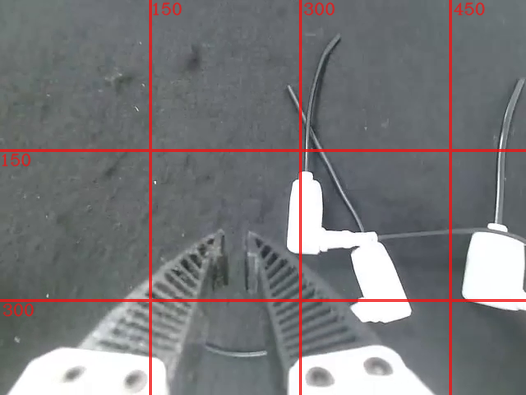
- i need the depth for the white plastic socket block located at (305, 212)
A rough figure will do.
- 25 cm
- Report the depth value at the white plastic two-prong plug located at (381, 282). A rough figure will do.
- 25 cm
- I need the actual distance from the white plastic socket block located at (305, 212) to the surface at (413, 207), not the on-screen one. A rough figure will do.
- 9 cm
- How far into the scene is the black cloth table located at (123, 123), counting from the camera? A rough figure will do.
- 29 cm
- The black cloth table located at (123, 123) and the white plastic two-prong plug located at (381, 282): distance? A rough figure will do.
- 22 cm
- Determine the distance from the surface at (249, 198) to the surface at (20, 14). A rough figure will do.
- 25 cm
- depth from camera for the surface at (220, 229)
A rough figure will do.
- 27 cm
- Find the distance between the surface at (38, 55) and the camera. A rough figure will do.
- 30 cm
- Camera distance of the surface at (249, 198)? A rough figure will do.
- 28 cm
